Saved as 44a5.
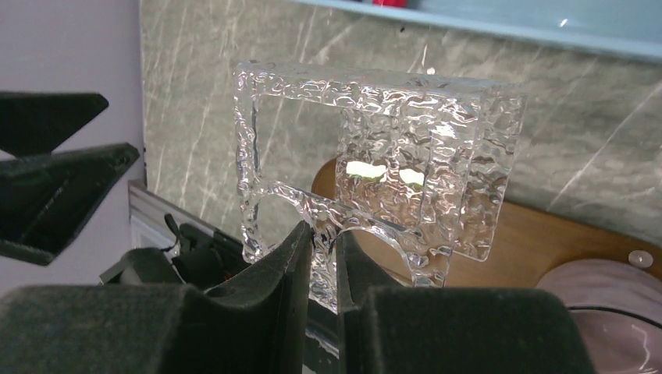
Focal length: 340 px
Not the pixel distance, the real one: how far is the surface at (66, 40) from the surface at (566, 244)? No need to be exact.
About 72cm.
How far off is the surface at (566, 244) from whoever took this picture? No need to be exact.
About 23cm.
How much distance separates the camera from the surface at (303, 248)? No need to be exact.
About 11cm.
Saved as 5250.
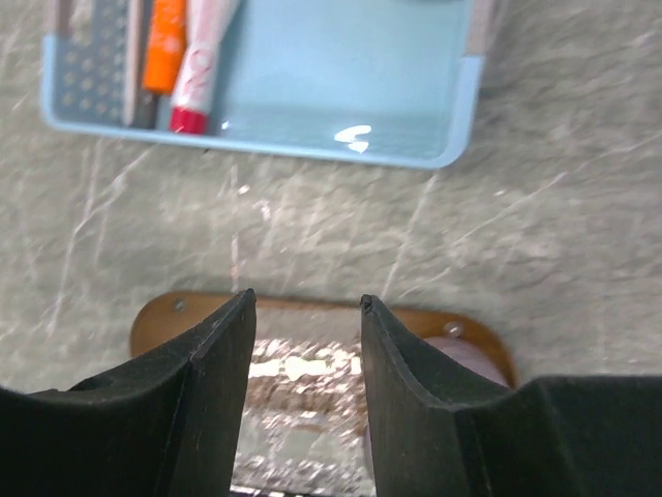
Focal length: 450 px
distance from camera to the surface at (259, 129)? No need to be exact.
About 37cm.
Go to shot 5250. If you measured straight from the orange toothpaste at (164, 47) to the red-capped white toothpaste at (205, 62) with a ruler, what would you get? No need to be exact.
About 4cm.
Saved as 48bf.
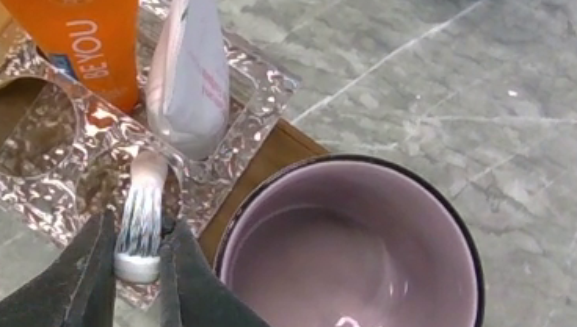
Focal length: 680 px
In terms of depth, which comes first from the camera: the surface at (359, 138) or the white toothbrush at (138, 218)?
The white toothbrush at (138, 218).
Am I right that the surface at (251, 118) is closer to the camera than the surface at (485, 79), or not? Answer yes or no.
Yes.
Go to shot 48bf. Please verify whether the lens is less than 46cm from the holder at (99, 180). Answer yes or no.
Yes.
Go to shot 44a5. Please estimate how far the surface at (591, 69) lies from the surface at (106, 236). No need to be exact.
About 80cm.
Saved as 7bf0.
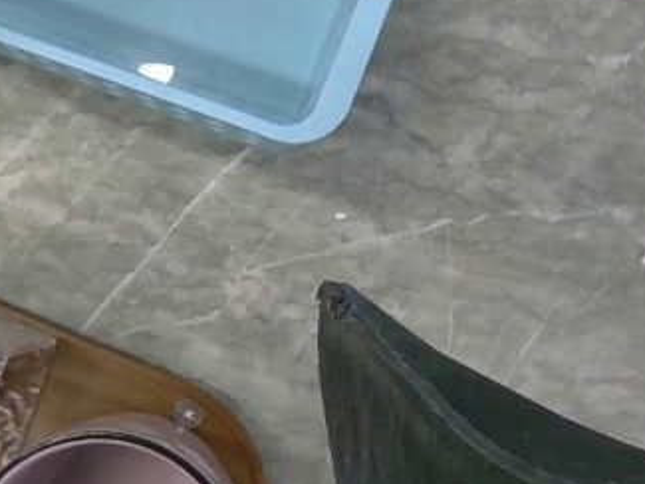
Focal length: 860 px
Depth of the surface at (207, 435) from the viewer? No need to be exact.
About 34cm.
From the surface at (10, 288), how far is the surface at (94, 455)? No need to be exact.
About 9cm.
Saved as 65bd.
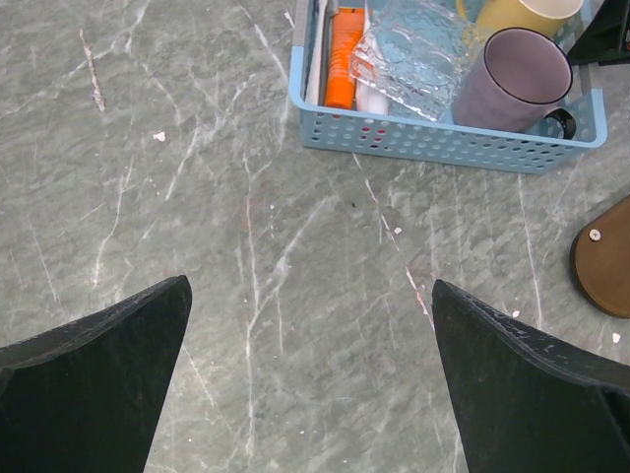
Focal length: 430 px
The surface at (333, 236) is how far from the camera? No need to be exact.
About 42cm.
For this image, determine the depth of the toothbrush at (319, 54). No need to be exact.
About 46cm.
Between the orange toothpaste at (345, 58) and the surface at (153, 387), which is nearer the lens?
The surface at (153, 387).
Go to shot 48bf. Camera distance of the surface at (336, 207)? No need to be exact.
About 29cm.
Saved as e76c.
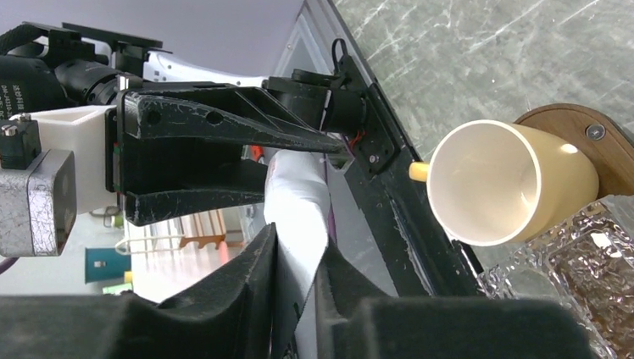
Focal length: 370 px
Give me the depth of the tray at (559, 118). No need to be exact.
About 29cm.
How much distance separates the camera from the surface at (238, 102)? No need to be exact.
About 24cm.
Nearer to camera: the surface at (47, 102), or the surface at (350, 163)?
The surface at (47, 102).
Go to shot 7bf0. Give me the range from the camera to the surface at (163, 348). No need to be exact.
About 37cm.
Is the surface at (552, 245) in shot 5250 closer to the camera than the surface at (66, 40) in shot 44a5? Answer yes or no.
Yes.
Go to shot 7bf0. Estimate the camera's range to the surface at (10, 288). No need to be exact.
About 36cm.
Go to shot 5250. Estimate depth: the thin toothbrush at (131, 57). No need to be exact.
About 36cm.
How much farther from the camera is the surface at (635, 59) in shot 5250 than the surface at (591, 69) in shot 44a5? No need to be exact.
8cm.
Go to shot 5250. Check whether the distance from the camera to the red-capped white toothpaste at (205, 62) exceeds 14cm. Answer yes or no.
Yes.
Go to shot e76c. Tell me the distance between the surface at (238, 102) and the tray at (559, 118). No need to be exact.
About 25cm.
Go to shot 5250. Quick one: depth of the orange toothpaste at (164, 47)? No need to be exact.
About 35cm.
